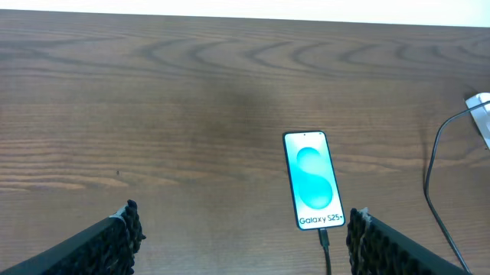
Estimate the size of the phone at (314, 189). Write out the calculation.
Actual span ≈ 15.5 cm
Edges: (305, 131), (321, 227)
Span in pixels = √((321 - 305)² + (227 - 131)²) = 97 px
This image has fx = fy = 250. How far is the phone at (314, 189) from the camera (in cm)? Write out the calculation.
Depth = focal length × actual span / span in pixels = 250 × 15.5 / 97 = 39.9 cm
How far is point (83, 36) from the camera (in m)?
0.463
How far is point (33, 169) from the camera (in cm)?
36.1
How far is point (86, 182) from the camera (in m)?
0.363
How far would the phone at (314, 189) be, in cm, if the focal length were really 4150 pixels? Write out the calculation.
Depth = focal length × actual span / span in pixels = 4150 × 15.5 / 97 = 663.1 cm
